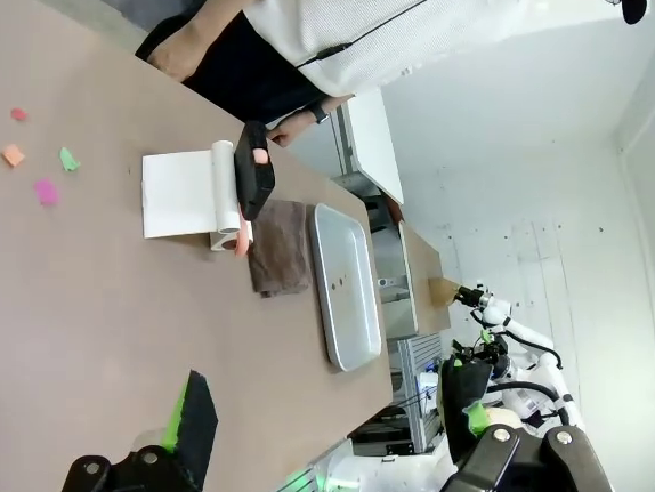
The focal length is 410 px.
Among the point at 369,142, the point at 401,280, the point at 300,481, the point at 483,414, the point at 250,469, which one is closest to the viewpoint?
the point at 483,414

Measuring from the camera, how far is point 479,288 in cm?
230.3

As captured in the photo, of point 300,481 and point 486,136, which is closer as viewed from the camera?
point 300,481

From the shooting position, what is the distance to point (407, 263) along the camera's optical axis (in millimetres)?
2154

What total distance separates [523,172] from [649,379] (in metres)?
2.31

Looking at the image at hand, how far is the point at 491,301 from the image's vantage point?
6.927ft

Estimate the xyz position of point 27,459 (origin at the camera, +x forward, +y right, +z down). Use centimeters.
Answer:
(24.6, -25.2, 17.3)

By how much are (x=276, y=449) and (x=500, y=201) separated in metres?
3.65

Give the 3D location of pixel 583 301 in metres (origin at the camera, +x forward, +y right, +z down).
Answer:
(3.225, 2.326, 0.474)

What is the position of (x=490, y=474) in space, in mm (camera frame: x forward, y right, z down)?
(79, 37, 51)

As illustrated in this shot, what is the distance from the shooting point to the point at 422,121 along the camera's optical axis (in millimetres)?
3254

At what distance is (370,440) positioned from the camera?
2.15 meters

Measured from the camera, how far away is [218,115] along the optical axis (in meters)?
0.63

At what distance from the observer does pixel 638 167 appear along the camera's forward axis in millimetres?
2838

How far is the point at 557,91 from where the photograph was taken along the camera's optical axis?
2.68 meters

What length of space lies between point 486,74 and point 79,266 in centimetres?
289.0

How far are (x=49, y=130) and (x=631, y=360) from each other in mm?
4121

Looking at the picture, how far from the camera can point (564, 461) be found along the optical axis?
0.08m

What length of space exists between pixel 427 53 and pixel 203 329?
2.005 ft

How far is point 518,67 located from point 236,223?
2.75 m

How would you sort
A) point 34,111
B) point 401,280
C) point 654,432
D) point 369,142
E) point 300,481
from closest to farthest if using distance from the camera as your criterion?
point 34,111
point 300,481
point 369,142
point 401,280
point 654,432

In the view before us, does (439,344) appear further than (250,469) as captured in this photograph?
Yes

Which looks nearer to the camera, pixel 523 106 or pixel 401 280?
pixel 401 280
